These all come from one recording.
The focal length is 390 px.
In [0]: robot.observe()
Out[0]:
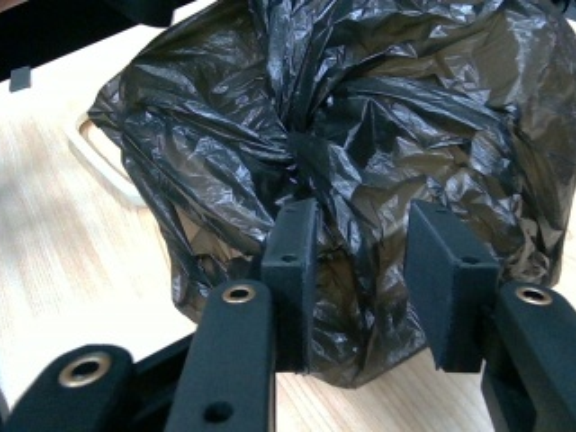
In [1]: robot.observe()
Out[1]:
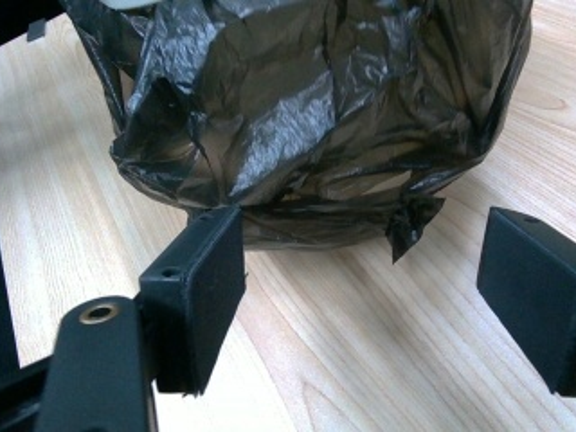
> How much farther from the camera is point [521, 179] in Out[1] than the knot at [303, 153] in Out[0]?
6.6 centimetres
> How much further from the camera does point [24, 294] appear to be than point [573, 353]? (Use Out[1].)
20.0 centimetres
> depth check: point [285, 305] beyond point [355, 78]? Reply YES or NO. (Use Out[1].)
YES
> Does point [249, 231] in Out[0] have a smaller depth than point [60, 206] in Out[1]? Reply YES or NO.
YES
